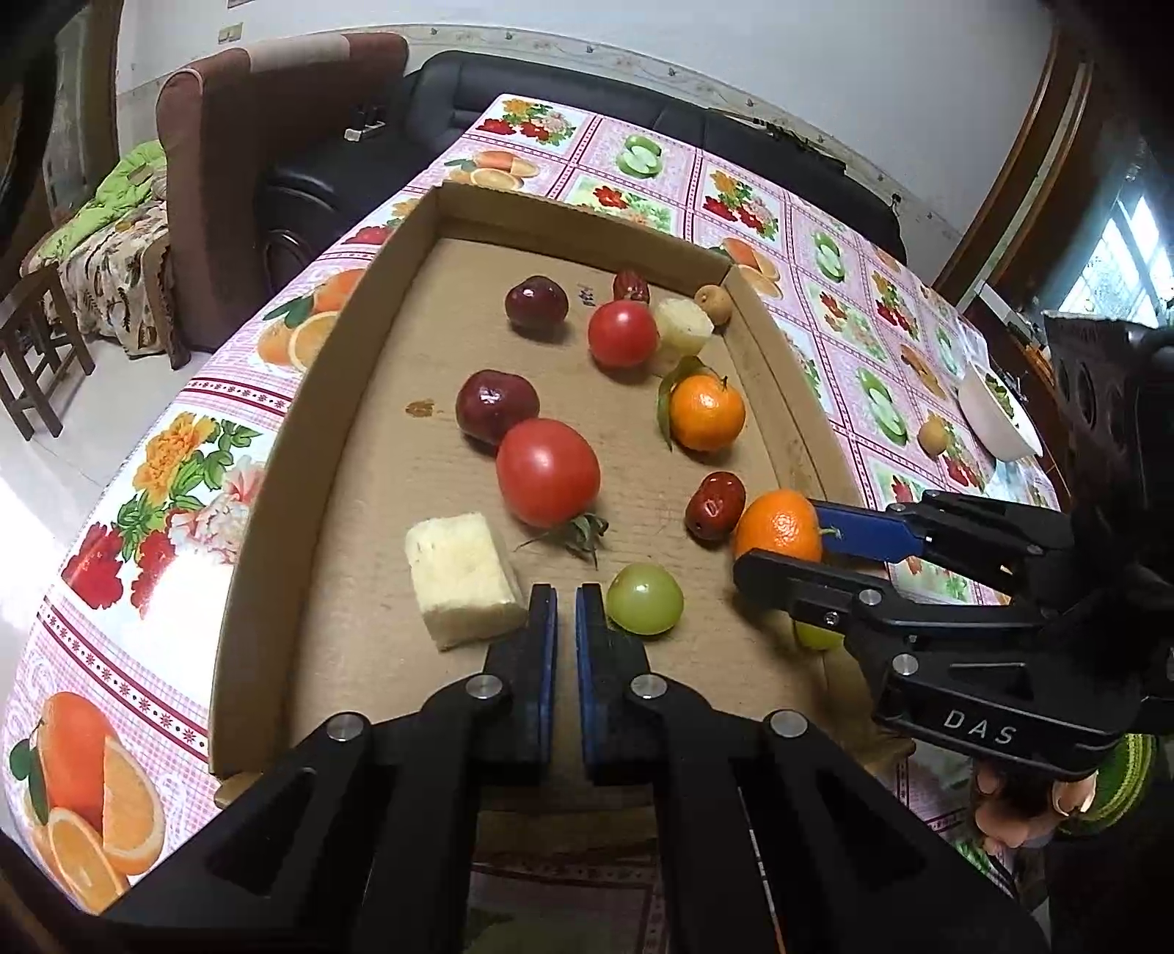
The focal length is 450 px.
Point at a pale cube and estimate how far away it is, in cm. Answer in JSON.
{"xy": [459, 579], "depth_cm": 10.4}
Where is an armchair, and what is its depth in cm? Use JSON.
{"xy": [243, 169], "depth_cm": 71.8}
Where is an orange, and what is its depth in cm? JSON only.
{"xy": [777, 525], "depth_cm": 13.9}
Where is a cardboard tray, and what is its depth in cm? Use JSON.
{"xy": [308, 410], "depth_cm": 12.0}
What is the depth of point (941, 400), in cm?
35.3
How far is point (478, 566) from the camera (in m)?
0.107
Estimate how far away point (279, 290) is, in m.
1.053
